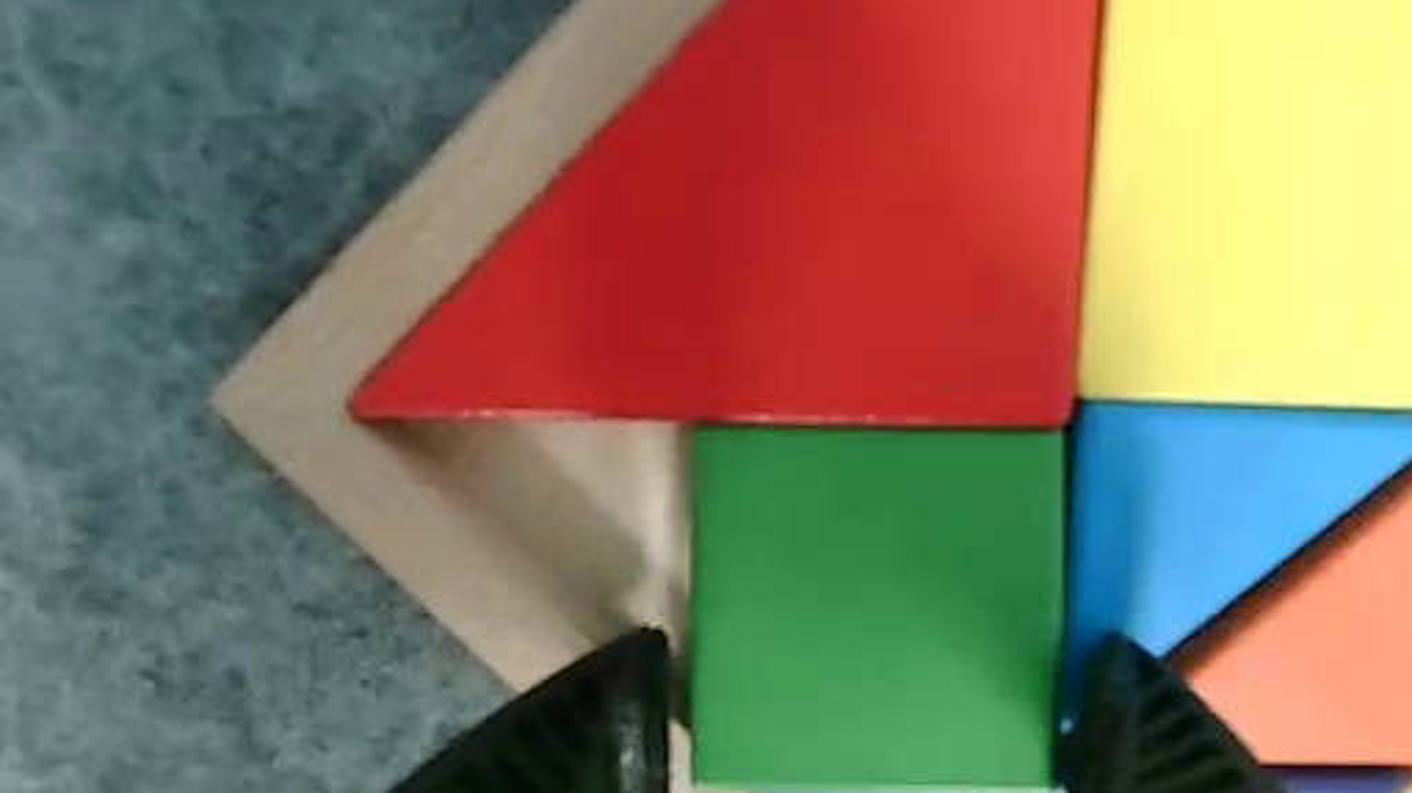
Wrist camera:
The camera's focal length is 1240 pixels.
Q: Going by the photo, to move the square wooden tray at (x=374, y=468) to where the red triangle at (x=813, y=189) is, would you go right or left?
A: Right
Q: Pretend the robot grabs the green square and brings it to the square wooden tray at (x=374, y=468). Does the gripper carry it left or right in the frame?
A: Left
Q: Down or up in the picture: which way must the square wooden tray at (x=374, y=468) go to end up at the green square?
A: Down
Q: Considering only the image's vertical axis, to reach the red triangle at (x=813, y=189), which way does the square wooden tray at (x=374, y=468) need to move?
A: Up
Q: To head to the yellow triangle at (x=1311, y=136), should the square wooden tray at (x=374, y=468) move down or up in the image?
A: Up
